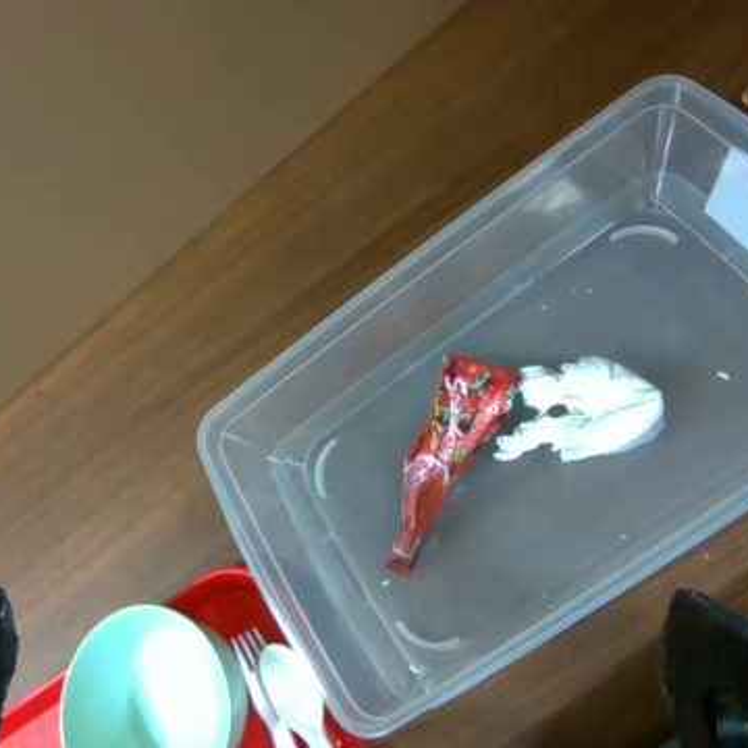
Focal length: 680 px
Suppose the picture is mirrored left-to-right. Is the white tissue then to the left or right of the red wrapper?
left
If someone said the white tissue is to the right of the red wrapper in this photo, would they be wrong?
no
